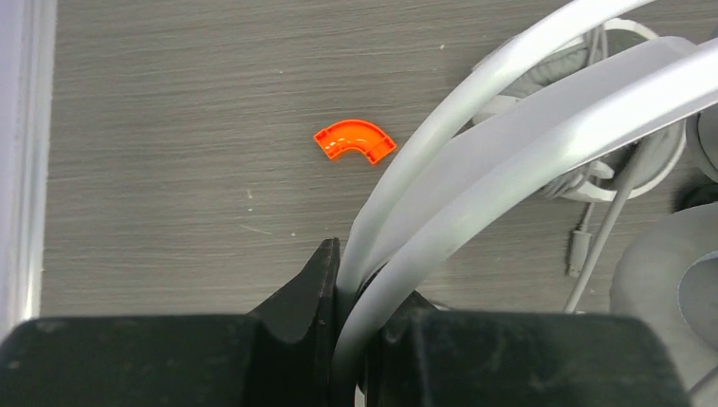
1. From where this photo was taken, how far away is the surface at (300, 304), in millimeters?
About 89 mm.
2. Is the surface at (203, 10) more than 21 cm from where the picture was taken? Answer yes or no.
Yes.
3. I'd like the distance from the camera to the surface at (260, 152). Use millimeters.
About 460 mm.
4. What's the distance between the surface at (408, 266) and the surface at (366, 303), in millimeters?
About 13 mm.
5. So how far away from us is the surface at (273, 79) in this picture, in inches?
About 18.5 in.
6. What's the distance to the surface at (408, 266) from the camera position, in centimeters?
About 7.8 cm.
